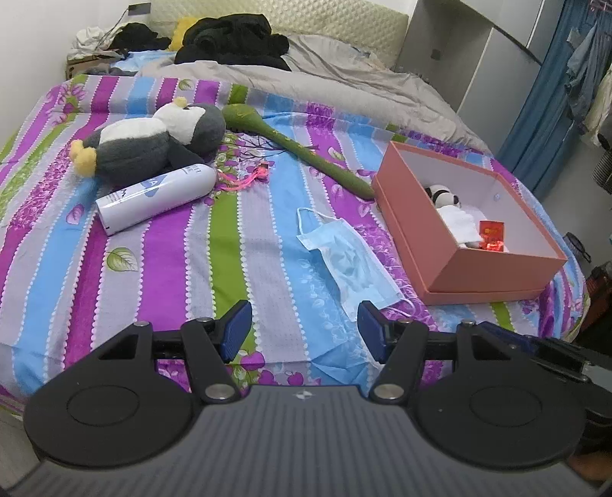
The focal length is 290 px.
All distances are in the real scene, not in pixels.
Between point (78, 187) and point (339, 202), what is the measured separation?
52.1cm

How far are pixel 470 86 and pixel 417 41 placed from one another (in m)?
0.56

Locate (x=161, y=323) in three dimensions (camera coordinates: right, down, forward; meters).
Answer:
(-0.168, 0.096, 0.296)

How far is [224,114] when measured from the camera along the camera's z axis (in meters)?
0.66

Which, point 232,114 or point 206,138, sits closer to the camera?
point 206,138

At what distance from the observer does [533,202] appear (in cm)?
73.3

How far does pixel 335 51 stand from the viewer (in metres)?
1.06

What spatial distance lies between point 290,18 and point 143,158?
1.77m

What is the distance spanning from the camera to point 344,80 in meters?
1.02

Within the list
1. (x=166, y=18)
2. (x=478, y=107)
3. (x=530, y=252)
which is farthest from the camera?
(x=478, y=107)

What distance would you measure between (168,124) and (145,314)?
1.161 feet

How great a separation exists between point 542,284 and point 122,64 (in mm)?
1806

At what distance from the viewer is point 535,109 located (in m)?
1.67

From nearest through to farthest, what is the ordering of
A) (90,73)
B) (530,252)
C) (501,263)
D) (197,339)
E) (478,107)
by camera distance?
(197,339)
(501,263)
(530,252)
(90,73)
(478,107)

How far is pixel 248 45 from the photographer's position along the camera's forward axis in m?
0.91

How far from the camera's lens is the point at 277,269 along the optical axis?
0.40m

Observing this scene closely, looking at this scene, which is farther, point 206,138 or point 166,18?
point 166,18

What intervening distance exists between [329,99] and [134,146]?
57.9cm

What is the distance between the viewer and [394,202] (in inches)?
20.04

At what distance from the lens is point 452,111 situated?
1.16 meters

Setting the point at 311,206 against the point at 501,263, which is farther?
the point at 311,206

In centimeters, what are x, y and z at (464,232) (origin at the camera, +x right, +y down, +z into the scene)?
(28.2, -1.4, 45.4)

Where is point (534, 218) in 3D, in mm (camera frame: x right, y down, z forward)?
(506, -49, 484)
